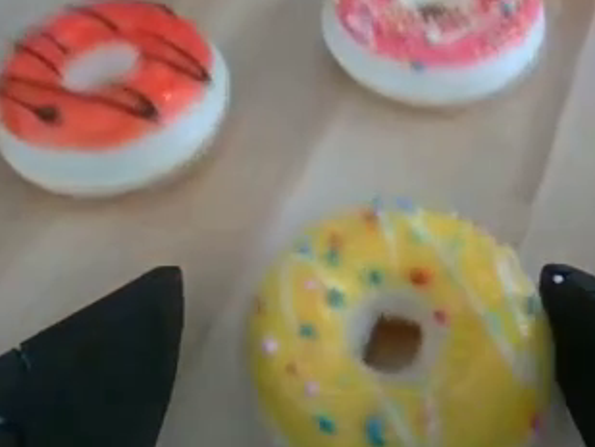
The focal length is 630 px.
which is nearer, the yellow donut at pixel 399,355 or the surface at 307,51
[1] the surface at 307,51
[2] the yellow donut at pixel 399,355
2
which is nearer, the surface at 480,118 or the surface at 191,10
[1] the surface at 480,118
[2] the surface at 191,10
1
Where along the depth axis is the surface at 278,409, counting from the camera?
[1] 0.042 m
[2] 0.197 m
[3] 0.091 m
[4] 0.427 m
3
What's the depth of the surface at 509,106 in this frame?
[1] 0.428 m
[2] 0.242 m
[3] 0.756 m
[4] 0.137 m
4
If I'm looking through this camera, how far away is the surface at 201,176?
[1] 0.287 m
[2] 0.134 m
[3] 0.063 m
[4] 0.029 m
2
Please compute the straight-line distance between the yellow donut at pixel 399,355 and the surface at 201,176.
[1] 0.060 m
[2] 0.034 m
1
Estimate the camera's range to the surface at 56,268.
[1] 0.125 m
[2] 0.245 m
1
